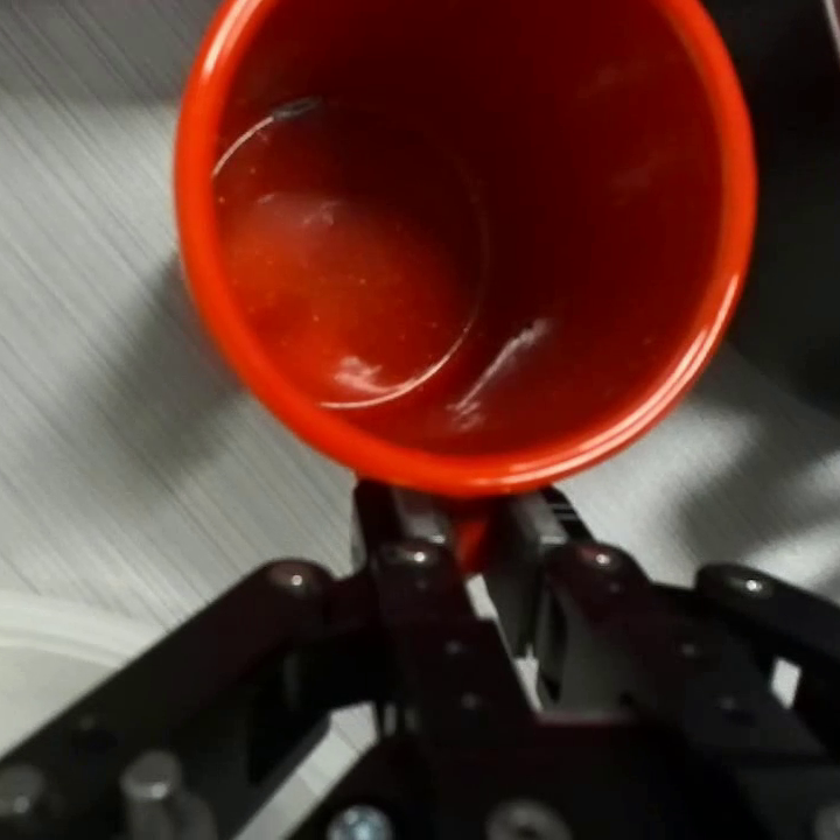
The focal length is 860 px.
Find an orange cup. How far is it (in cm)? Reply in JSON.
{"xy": [466, 165], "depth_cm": 21.0}
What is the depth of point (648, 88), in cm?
14.2
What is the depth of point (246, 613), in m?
0.112
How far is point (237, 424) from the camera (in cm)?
24.7
